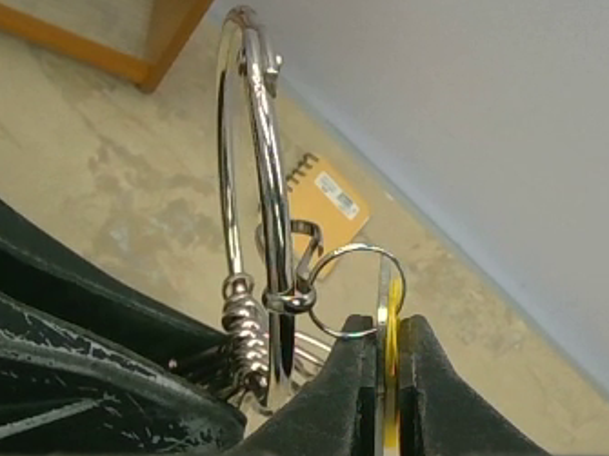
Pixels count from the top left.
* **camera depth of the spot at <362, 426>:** 90 mm.
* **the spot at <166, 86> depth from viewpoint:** 644 mm.
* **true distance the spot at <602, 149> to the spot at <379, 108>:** 222 mm.
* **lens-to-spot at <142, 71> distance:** 610 mm.
